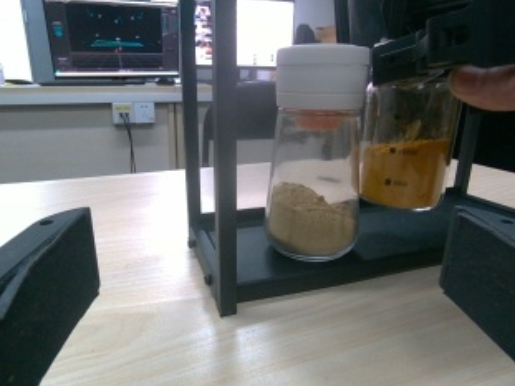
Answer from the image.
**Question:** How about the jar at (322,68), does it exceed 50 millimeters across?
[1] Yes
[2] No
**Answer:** [1]

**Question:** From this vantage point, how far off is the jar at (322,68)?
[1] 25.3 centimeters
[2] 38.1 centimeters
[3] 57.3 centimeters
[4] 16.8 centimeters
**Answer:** [1]

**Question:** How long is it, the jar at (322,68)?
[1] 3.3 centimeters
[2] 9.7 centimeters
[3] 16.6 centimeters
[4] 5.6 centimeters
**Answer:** [3]

